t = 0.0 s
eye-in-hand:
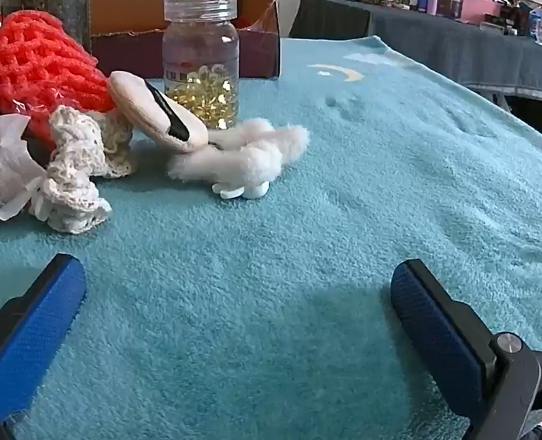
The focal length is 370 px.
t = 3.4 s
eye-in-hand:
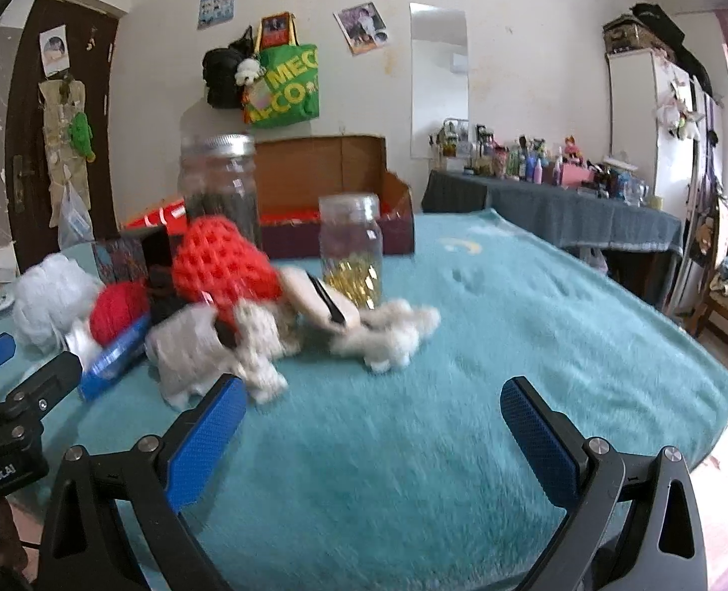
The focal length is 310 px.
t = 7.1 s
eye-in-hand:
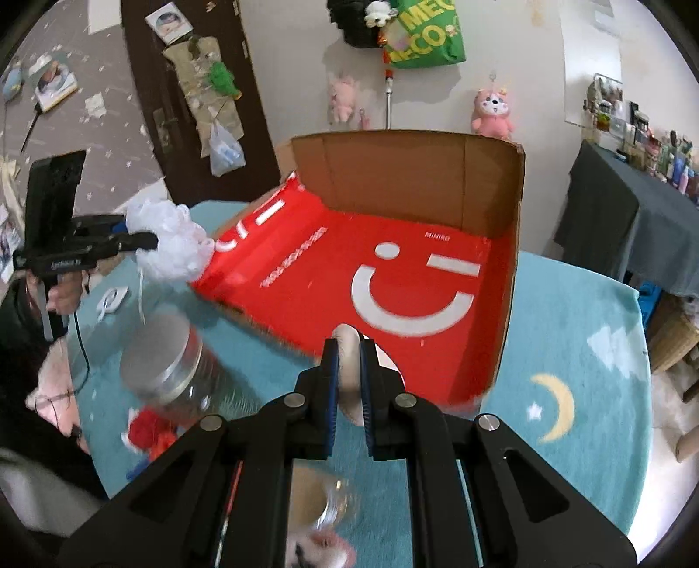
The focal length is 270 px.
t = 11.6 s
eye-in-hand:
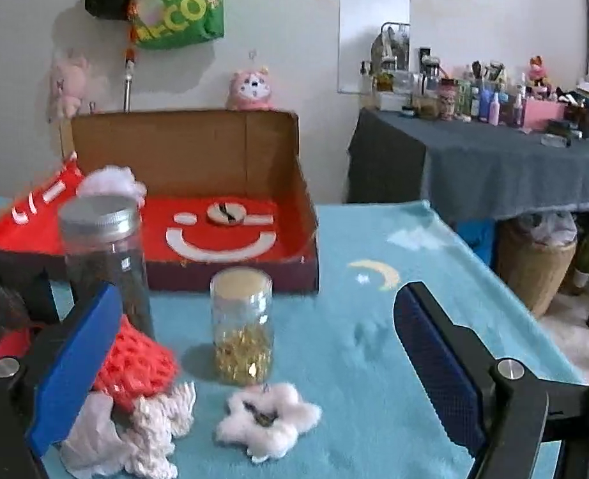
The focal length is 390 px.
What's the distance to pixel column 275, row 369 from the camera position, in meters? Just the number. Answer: 0.292
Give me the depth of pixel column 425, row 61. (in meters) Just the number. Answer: 1.208
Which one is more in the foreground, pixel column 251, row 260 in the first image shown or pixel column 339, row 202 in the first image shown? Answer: pixel column 251, row 260 in the first image shown
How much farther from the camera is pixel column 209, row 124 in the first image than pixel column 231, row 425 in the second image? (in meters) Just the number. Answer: 0.109
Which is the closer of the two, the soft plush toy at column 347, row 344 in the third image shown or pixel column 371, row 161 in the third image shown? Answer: soft plush toy at column 347, row 344 in the third image shown
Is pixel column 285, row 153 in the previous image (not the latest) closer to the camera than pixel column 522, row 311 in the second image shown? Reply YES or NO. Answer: NO
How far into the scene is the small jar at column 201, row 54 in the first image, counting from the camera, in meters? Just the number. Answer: 0.178
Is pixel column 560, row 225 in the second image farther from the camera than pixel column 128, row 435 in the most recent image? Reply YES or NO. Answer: YES
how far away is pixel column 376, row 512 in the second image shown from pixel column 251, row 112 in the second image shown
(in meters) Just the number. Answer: 1.430
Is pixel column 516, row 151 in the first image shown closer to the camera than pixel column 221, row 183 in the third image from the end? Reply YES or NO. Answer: NO
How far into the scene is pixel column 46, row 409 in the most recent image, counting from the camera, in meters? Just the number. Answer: 0.063
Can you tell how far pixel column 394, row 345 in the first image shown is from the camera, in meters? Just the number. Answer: 0.100
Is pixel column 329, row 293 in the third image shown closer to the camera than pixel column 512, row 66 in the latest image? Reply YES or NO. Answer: YES
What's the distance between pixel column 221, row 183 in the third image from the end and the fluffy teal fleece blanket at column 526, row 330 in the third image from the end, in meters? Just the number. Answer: 0.229
